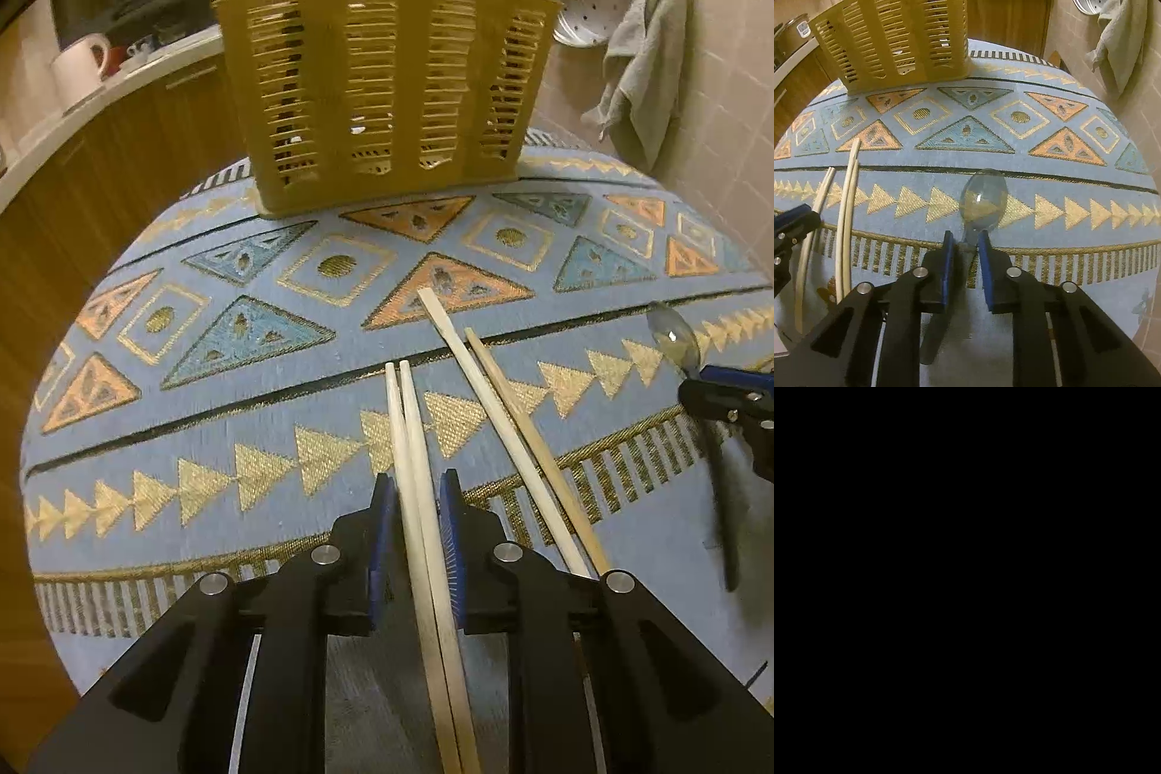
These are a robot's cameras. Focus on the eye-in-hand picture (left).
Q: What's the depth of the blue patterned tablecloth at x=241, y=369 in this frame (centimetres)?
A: 15.6 cm
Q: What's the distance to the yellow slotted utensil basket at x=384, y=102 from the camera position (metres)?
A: 0.153 m
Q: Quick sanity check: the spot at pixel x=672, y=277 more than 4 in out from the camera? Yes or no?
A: yes
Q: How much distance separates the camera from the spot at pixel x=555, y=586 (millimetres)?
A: 61 mm
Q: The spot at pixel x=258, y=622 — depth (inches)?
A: 2.5 in
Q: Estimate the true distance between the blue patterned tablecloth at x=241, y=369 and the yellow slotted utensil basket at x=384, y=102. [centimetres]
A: 15.7 cm
